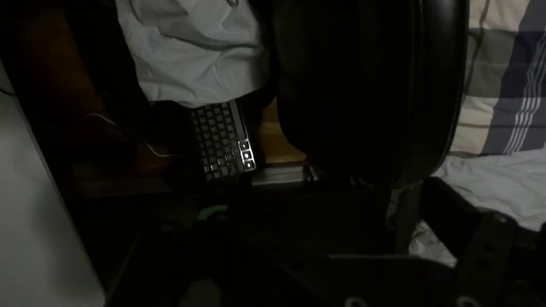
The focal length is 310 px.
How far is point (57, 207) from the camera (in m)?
0.690
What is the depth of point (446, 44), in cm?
30.8
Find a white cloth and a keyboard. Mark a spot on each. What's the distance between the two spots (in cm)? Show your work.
White cloth: pixel (194, 39), depth ≈ 70.0 cm
Keyboard: pixel (228, 161), depth ≈ 73.8 cm
Offset across the image ≈ 28.4 cm
Depth offset = 73.8 − 70.0 = 3.8 cm
Distance = √(offset across the image² + depth offset²) = √(28.4² + 3.8²) = 28.7 cm
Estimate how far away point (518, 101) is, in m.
0.711
